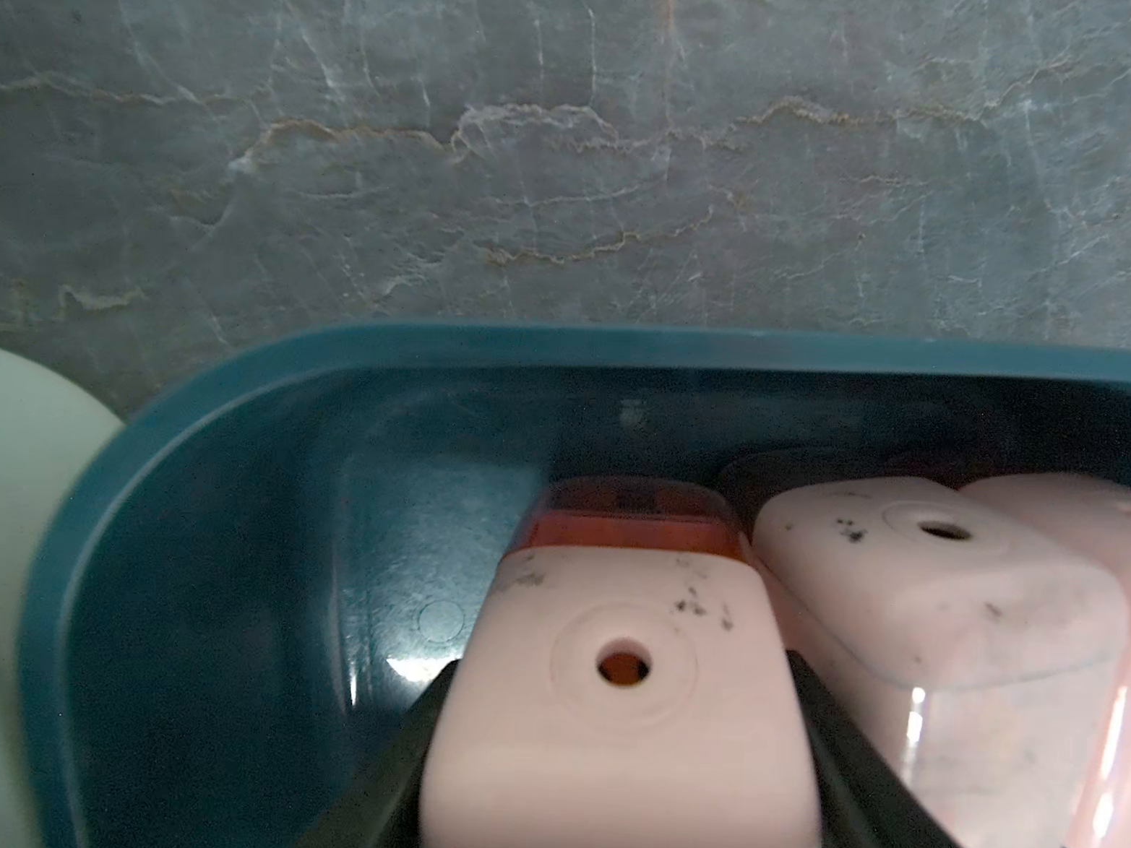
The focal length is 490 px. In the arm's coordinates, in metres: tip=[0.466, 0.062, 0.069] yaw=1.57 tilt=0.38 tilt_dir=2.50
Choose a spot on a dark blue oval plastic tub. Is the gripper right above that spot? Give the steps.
Dark blue oval plastic tub: pixel (314, 579)
Spot straight below the gripper: (580, 568)
Offset right in the image: about -0.070 m
Offset up in the image: about 0.006 m (measured parallel to the ground, though from here the point appears below the landing spot)
Image right, in the arm's axes = (cos(yaw), sin(yaw)) = (cos(1.57), sin(1.57)) = (0.001, 1.000)
Image up, in the arm's axes = (-sin(yaw), cos(yaw)) = (-1.000, 0.001)
Move = offset right * image right + offset up * image up = -0.070 * (0.001, 1.000) + 0.006 * (-1.000, 0.001) = (-0.006, -0.070) m
New position = tip + move = (0.466, 0.062) + (-0.006, -0.070) = (0.460, -0.008) m
Distance to move = sqrt((-0.006)^2 + (-0.070)^2) = 0.070 m
Lined up (within 0.02 m)? 0.070 >= 0.02, so no
